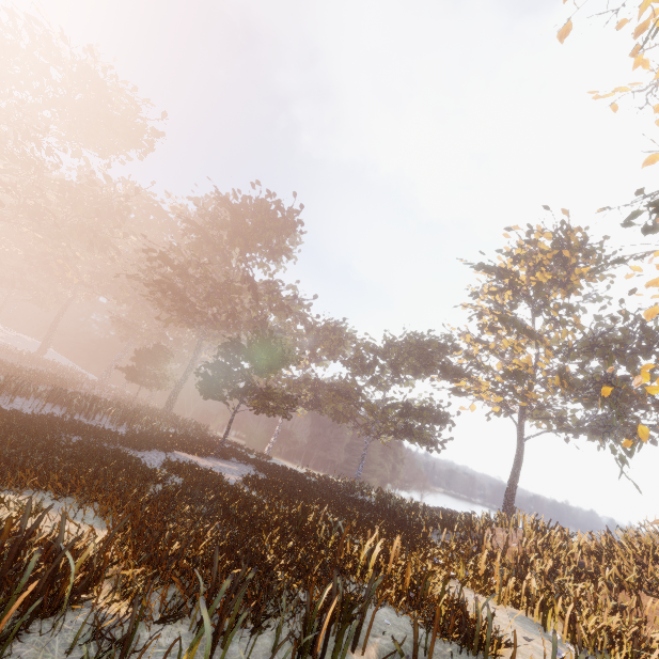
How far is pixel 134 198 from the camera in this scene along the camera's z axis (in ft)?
201

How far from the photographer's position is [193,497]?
1031cm

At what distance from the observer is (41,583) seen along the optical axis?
3.84 metres

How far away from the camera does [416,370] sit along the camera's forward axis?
131 feet

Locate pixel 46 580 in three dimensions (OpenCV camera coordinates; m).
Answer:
(-3.32, 2.95, 4.01)

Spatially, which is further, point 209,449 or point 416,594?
point 209,449

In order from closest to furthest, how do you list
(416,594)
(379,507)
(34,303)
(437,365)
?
(416,594) → (379,507) → (437,365) → (34,303)

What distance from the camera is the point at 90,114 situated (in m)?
39.4

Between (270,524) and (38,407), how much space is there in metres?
17.2

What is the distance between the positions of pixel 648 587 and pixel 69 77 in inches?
2316

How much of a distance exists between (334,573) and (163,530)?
4.19 meters

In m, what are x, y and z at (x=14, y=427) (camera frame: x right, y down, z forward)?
(-10.09, 3.16, 11.04)

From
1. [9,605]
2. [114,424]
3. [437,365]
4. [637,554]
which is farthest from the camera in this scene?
[437,365]

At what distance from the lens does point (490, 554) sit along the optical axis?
1578 centimetres

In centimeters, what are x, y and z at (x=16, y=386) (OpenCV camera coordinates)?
(-1976, 360, 2180)

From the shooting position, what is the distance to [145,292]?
164 feet

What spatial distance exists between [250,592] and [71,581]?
2.99 m

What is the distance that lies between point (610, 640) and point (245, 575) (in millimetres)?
9882

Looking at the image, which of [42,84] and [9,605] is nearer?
[9,605]

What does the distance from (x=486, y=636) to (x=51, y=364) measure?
195 feet

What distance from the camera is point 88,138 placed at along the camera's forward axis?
136ft

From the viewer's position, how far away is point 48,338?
2172 inches
